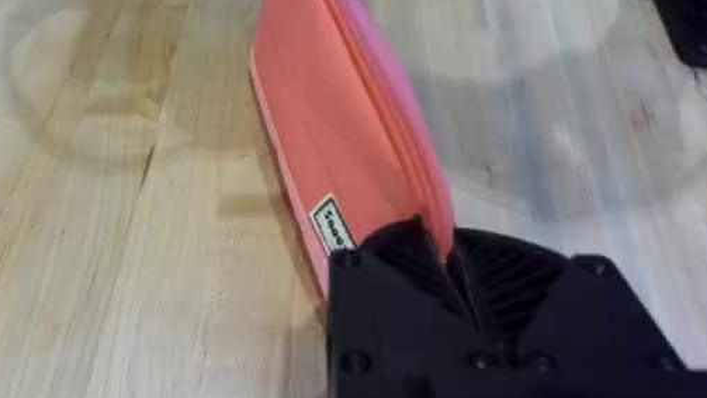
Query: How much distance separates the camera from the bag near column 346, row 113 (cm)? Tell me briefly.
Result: Roughly 21.4 centimeters.
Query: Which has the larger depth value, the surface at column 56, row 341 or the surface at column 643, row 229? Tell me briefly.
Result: I'd go with the surface at column 643, row 229.
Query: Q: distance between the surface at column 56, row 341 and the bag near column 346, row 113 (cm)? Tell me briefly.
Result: Roughly 17.8 centimeters in a straight line.
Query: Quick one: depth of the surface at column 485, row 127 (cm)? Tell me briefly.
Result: 35.3 centimeters from the camera.
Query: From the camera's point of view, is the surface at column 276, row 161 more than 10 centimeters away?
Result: Yes.
